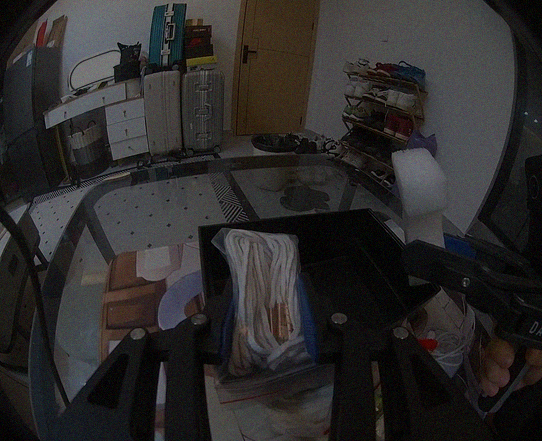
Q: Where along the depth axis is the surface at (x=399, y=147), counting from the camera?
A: Approx. 128.6 cm.
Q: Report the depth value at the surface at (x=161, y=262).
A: Approx. 21.6 cm.
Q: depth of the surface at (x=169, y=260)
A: Approx. 22.0 cm.
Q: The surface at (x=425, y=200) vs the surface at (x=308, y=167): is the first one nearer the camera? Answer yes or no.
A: Yes.
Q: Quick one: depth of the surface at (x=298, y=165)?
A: Approx. 51.6 cm.
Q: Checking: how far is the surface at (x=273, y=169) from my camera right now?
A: Approx. 47.6 cm.
